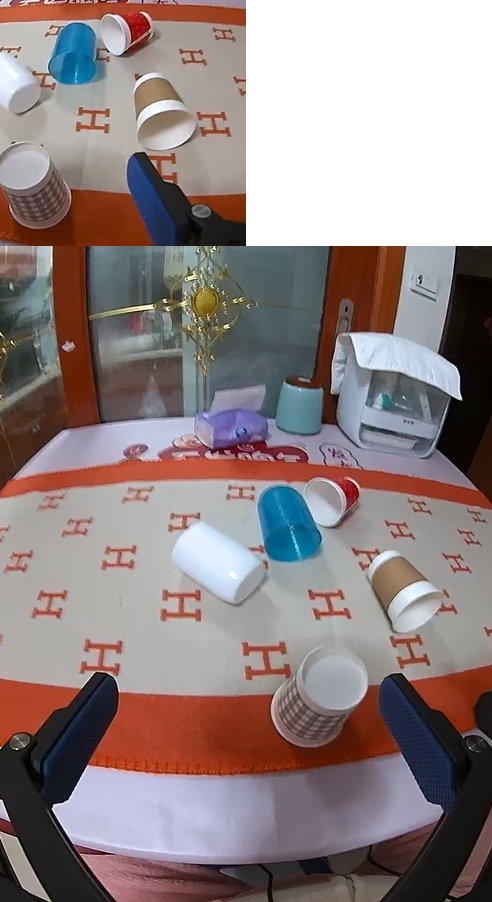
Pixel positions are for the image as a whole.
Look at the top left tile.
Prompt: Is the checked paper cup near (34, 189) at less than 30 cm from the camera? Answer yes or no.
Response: yes

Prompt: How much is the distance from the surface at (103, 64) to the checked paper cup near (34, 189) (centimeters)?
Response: About 28.1 cm.

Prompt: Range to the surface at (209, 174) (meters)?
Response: About 0.331 m from the camera.

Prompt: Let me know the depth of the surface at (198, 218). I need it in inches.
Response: Roughly 3.5 in from the viewpoint.

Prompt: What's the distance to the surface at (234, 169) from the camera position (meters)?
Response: About 0.334 m from the camera.

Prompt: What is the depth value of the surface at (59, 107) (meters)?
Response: About 0.393 m from the camera.

